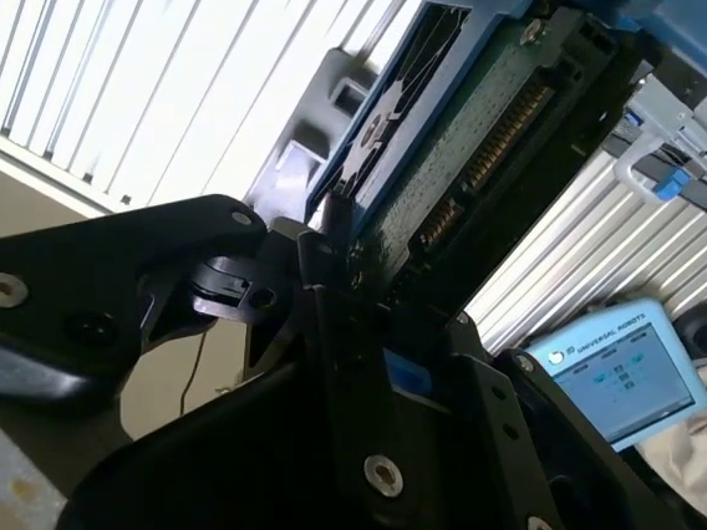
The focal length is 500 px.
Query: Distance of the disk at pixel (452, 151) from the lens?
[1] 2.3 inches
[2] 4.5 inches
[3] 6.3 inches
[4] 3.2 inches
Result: 2
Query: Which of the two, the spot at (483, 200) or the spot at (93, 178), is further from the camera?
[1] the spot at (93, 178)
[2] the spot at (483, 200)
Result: 1
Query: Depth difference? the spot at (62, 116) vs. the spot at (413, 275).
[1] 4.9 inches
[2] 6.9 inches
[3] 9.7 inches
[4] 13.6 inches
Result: 4
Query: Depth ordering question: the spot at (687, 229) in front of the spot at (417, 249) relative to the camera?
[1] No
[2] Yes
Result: 1
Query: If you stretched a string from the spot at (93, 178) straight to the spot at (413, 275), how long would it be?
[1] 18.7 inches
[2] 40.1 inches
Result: 1
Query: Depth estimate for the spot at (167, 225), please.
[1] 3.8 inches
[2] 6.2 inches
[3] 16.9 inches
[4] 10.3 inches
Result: 1
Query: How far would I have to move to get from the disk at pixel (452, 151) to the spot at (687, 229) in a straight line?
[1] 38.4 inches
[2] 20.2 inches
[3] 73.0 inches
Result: 2
